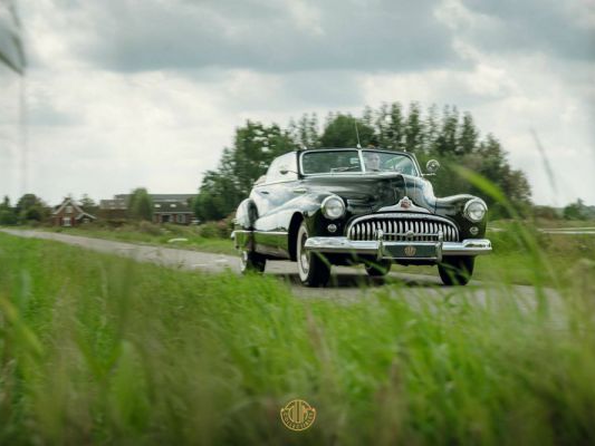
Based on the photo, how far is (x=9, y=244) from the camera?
14.5 ft

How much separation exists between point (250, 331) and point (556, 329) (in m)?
1.61

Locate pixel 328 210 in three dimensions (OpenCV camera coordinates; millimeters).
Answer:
(318, -131, 8601)

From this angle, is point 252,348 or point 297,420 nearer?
point 297,420

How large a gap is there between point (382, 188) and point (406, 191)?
29 centimetres

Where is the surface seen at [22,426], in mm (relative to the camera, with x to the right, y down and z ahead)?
(-935, 694, 2880)

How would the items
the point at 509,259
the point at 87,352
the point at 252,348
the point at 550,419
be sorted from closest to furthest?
the point at 550,419 < the point at 87,352 < the point at 252,348 < the point at 509,259

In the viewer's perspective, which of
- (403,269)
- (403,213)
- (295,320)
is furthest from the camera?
(403,269)

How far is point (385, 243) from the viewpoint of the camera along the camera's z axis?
28.0 ft

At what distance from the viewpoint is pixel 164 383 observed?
2694 mm

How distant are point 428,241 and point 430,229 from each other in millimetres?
145

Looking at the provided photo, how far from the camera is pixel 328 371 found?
2.37m

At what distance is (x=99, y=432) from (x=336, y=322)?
1.39 meters

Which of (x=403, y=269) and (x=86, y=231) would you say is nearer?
(x=86, y=231)

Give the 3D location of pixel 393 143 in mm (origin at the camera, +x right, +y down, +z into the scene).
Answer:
(3566, -2965, 31404)

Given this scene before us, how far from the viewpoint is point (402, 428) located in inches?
86.7

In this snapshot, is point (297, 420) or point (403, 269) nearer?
point (297, 420)

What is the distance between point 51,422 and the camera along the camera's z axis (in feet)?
8.43

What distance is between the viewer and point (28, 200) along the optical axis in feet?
8.94

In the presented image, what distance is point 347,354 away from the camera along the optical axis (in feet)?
9.52

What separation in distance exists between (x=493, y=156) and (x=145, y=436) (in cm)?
595

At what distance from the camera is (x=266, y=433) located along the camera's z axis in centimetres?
238

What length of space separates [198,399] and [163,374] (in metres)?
0.43
